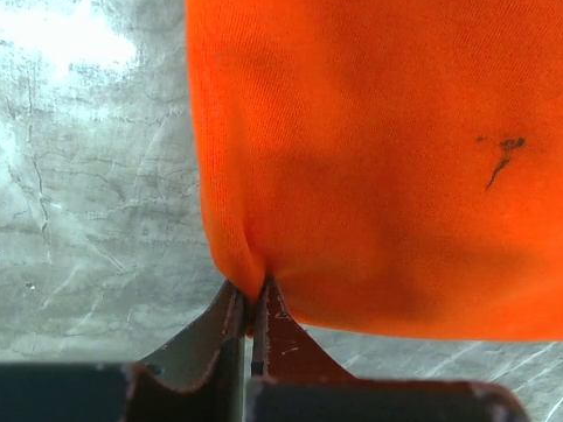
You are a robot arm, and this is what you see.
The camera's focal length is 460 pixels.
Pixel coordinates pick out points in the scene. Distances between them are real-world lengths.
**Please give distance of the spot at pixel (415,166) from the spot at pixel (272,364). Roughly is fine. Don't use digits.**
seven centimetres

**Let me know the depth of the spot at pixel (415,166). Roughly is fine. Don't use digits.**
twelve centimetres

**Out of the spot at pixel (537,294) and the spot at pixel (478,175), which one is the farther away?**
the spot at pixel (537,294)

**is the spot at pixel (71,297) closer than 5.9 centimetres to the camera**
no

**Which is the more distant of the spot at pixel (482,157) and the spot at pixel (272,364)?**
the spot at pixel (482,157)

**The spot at pixel (416,145) is how far from the camera? Roughly is fine. Don't use digits.**
twelve centimetres

**dist the spot at pixel (71,297) to the spot at pixel (478,175)? Roughly is fine. Don't use digits.**
thirteen centimetres

**distance the spot at pixel (416,145) and the spot at pixel (537,294)
Roughly is fine. Don't use digits.**
eight centimetres

